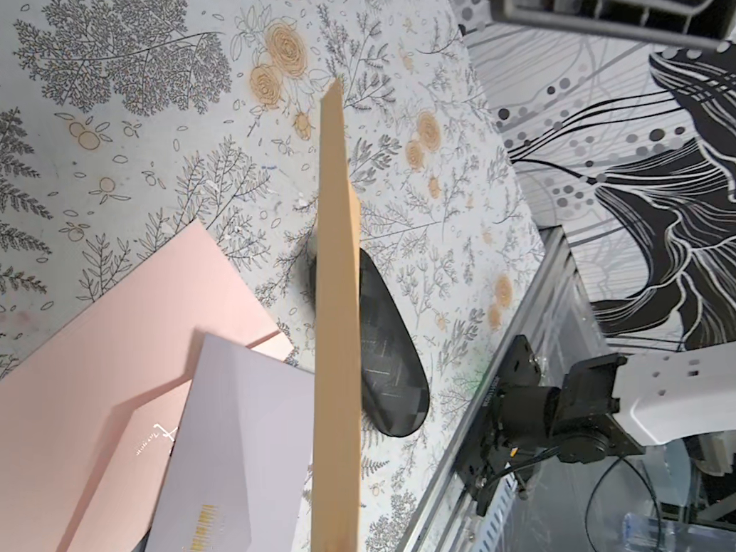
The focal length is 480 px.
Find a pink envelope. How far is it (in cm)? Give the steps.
Pixel: (8, 520)
Edge pixels: (13, 371), (145, 530)
Span in pixels = sqrt((145 - 13)^2 + (530 - 371)^2) = 207 px
Actual span: about 10.8 cm
Depth = focal length * actual span / span in pixels = 480 * 10.8 / 207 = 25.0 cm
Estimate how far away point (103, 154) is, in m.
0.281
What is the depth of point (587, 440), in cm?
45.1
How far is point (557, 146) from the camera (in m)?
0.659
